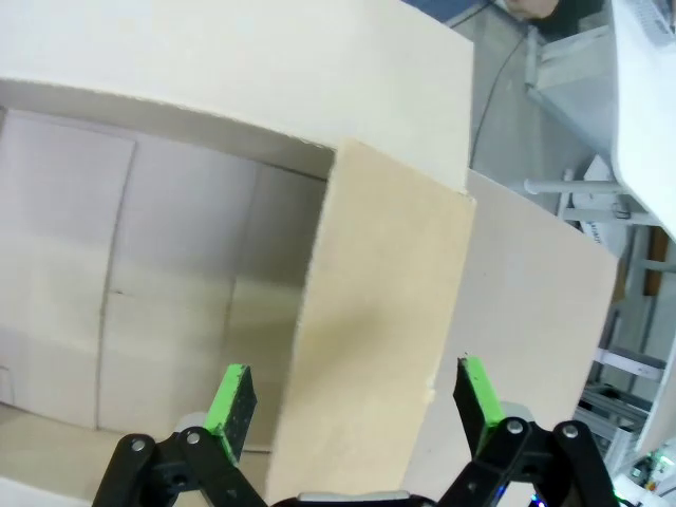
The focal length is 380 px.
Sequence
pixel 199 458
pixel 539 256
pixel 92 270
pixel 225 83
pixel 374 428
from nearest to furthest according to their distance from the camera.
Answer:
pixel 199 458, pixel 225 83, pixel 374 428, pixel 92 270, pixel 539 256

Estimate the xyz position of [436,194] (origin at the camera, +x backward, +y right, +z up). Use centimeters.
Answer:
(-20.9, 5.5, 3.8)

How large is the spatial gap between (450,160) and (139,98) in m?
0.192

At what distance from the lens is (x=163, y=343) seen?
0.276m

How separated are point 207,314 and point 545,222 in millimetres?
385

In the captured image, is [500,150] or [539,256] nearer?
[539,256]

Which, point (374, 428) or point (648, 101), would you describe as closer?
point (374, 428)

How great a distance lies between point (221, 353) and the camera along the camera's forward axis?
0.963 ft

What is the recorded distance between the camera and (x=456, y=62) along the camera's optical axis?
0.241 m

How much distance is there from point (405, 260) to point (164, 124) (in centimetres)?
17.1

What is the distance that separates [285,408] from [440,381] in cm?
26.2

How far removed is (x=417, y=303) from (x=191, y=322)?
0.176 metres

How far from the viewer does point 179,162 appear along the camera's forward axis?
0.265 m

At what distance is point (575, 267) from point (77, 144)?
0.566 m

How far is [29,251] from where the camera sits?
0.741 ft

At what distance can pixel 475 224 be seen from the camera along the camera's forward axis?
0.373 metres

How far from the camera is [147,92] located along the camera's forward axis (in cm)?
16.8

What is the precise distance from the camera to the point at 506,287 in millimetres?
400

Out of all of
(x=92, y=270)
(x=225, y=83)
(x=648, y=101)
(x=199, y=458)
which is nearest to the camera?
(x=199, y=458)

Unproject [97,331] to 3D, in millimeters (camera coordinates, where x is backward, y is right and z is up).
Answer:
(-254, -187, -54)

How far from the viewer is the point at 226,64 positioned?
0.601ft

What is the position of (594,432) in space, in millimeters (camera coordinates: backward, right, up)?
(-1098, 948, -635)
